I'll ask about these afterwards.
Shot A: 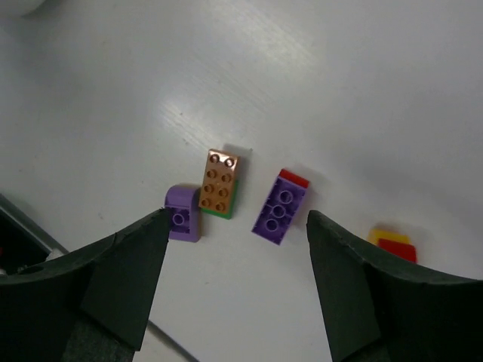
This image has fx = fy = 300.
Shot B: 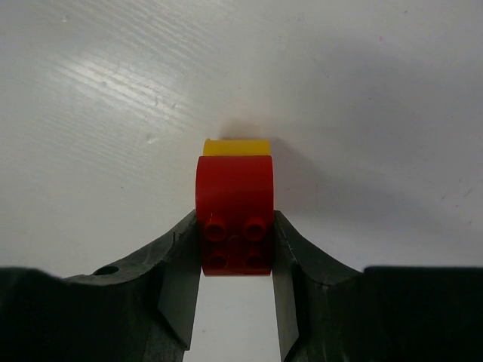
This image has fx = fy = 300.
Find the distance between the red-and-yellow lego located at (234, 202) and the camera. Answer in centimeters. roughly 11.9 cm
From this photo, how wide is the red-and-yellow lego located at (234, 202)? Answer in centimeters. roughly 3.2 cm
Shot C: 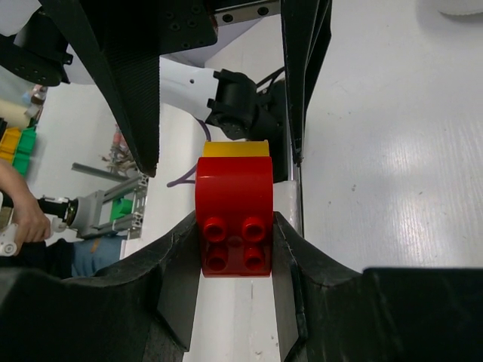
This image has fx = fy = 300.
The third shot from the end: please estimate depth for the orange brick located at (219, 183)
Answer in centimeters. roughly 30.6 cm
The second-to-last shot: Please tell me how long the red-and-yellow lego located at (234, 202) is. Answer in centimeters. roughly 6.3 cm
